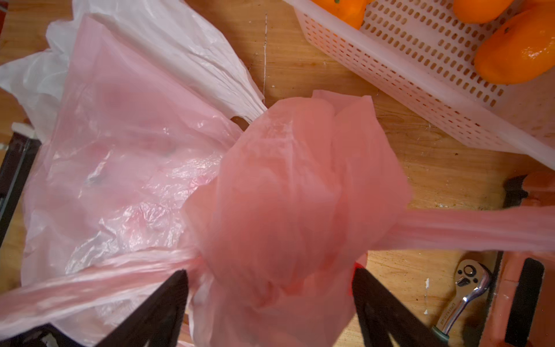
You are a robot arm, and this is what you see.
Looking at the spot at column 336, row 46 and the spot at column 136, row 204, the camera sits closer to the spot at column 336, row 46.
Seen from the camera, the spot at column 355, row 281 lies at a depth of 3.7 inches.
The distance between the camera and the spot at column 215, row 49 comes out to 11.0 inches.
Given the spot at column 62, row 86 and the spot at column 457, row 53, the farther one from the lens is the spot at column 62, row 86.
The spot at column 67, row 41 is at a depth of 12.0 inches.
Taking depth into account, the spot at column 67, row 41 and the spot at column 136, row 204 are 10.5 inches apart.
